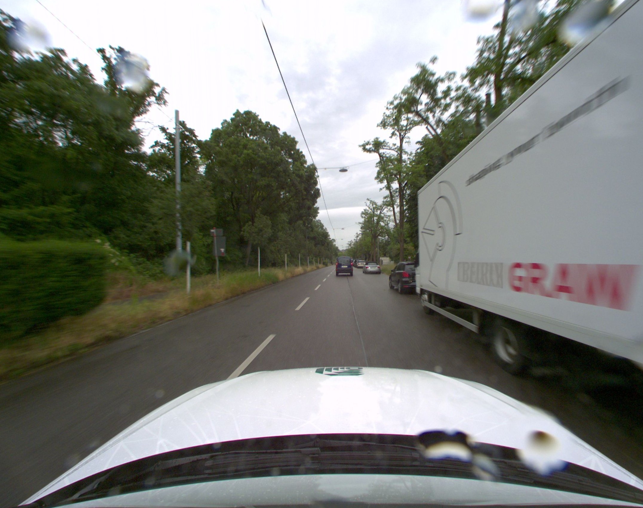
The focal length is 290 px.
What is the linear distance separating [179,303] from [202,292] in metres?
1.34

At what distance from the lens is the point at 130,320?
7614mm

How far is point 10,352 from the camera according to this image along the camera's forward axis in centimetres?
476

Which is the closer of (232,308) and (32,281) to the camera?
(32,281)

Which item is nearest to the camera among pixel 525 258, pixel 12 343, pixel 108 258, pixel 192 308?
pixel 525 258

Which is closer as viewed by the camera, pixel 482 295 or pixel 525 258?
pixel 525 258

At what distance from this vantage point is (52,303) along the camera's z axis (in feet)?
17.2

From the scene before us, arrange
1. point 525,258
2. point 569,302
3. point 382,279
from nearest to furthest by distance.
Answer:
point 569,302
point 525,258
point 382,279

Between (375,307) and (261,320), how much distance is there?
359 cm

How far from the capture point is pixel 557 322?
8.59 feet

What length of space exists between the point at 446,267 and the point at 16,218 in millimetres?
15711

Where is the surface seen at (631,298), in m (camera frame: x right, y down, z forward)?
(2.19, 0.31, 1.93)

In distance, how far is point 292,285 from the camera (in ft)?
59.2

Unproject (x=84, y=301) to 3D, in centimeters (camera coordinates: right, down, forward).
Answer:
(-456, 91, 580)

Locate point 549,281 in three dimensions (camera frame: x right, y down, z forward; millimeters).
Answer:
(2257, 272, 2755)

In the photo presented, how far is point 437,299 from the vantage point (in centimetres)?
740

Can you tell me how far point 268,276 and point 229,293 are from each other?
24.8 ft

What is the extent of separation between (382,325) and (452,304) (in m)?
2.03

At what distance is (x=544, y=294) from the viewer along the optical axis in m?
2.79

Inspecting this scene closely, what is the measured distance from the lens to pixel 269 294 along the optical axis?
13732 millimetres

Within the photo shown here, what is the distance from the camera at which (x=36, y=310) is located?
16.2ft

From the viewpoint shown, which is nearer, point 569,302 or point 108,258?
point 569,302

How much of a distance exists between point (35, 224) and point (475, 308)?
55.7ft
